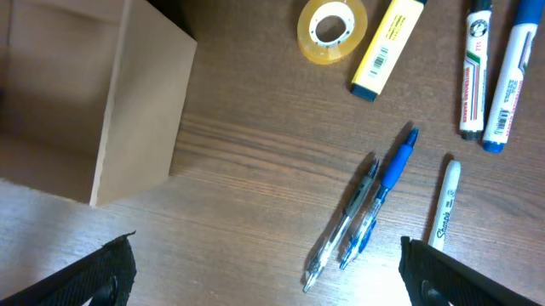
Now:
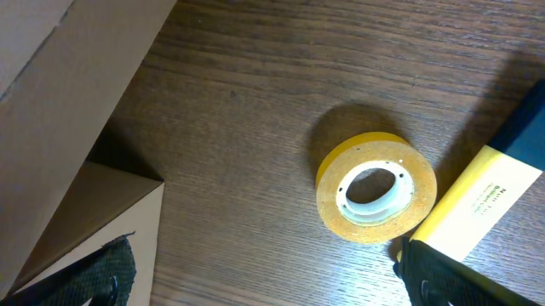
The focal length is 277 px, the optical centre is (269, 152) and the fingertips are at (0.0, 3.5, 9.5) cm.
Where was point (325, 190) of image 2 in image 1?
[302, 32]
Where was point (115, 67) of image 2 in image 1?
out of view
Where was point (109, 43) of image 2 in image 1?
out of view
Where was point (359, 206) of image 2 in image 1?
[325, 43]
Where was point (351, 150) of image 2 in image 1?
out of view
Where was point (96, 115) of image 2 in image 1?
out of view
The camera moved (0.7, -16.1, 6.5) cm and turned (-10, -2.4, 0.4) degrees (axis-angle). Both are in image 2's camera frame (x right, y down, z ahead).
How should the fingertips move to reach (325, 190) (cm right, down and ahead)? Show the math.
Same point in image 1: (302, 32)
Lens distortion: small
Corrected for the turn = (302, 32) rotated by (10, 2.4, -0.4) degrees = (317, -32)
Disparity in y = -32 - 190 = -222 px
Pixels from centre = -32 - 152 = -184 px
Depth = (focal length × move down - pixels from centre × move ahead) / disparity = (277 × (-16.1) - (-184) × 6.5) / (-222) = (-4459.7 - (-1196)) / (-222) = -3263.7 / (-222) = 14.7 cm
Right of the camera = (x - centre x) × depth / focal length = (325 - 269) × 14.7 / 277 = 3.0 cm
Down from the camera = (y - centre y) × depth / focal length = (190 - 152) × 14.7 / 277 = 2.0 cm
Offset = (right, down, depth) - fingertips = (3.0, 2.0, 14.7) - (0.0, 3.5, 9.5) = (3.0, -1.5, 5.2) cm
Would the fingertips close on that exact spot? no
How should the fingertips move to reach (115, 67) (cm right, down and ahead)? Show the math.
Same point in image 1: out of view, so can't triangulate
Depth ≈ 9.7 cm
Right of the camera = (x - centre x) × depth / focal length = (115 - 269) × 9.7 / 277 = -5.4 cm
Down from the camera = (y - centre y) × depth / focal length = (67 - 152) × 9.7 / 277 = -3.0 cm
Offset = (right, down, depth) - fingertips = (-5.4, -3.0, 9.7) - (0.0, 3.5, 9.5) = (-5.4, -6.5, 0.2) cm
Would the fingertips close on that exact spot? no
